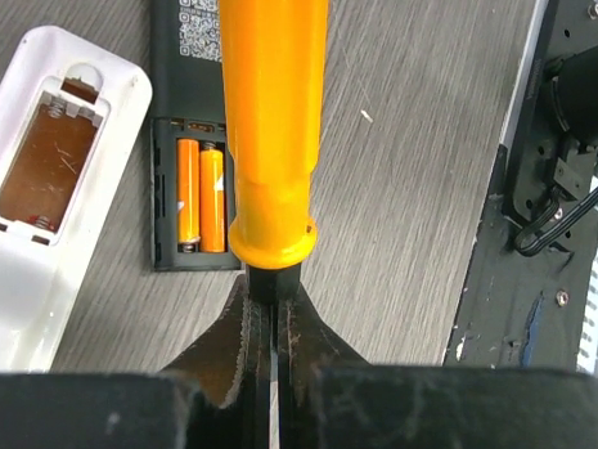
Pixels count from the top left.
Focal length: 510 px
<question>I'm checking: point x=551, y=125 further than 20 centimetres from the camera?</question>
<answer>Yep</answer>
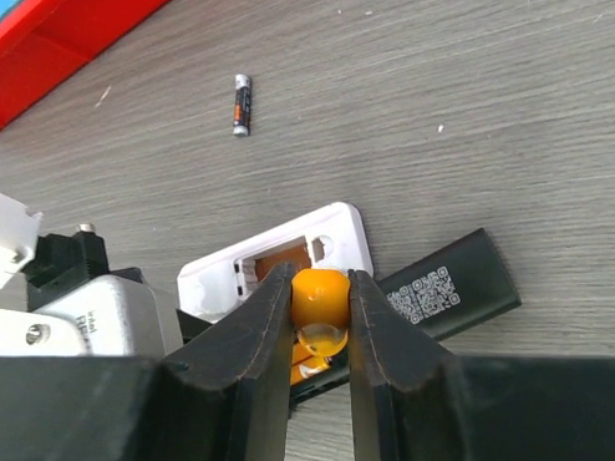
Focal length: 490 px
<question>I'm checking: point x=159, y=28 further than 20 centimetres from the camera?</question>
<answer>Yep</answer>
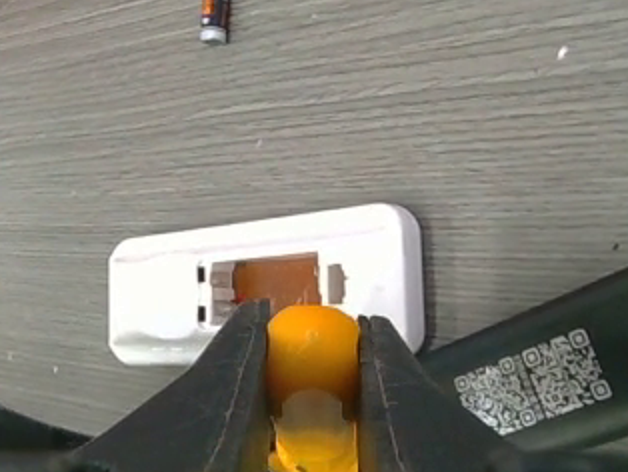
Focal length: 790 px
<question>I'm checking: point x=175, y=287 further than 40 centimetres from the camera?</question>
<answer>Nope</answer>
